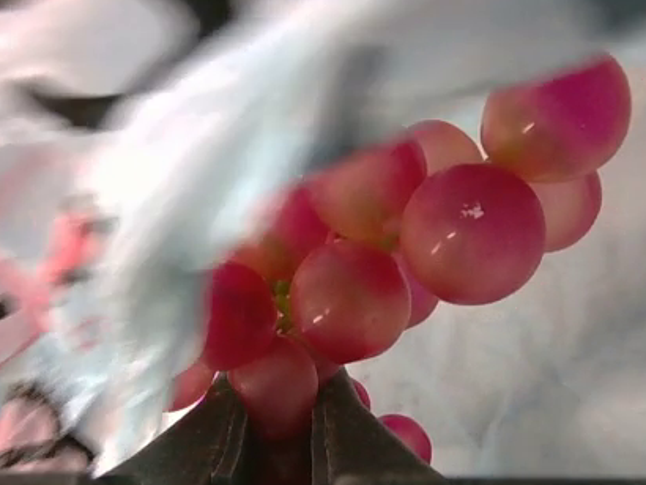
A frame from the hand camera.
### Please estimate how far pixel [615, 364] lies from pixel [399, 407].
[1] 19.4 centimetres
[2] 92.6 centimetres
[3] 8.9 centimetres
[4] 42.4 centimetres
[3] 8.9 centimetres

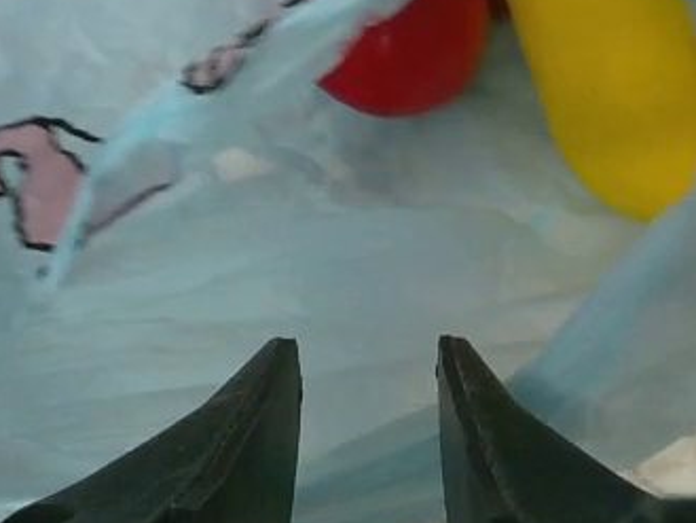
### Please estimate how far pixel [508, 193] lies from pixel [464, 208]. In cm, please.
2.0 centimetres

